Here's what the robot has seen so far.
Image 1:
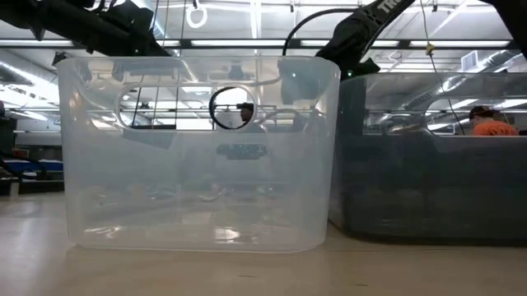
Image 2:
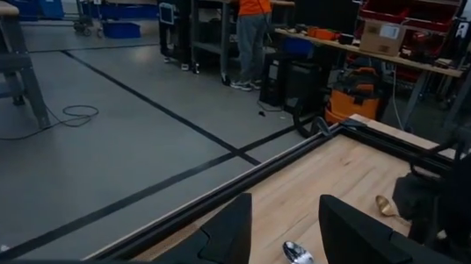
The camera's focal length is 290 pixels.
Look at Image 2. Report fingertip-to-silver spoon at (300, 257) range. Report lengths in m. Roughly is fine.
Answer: Approximately 0.29 m.
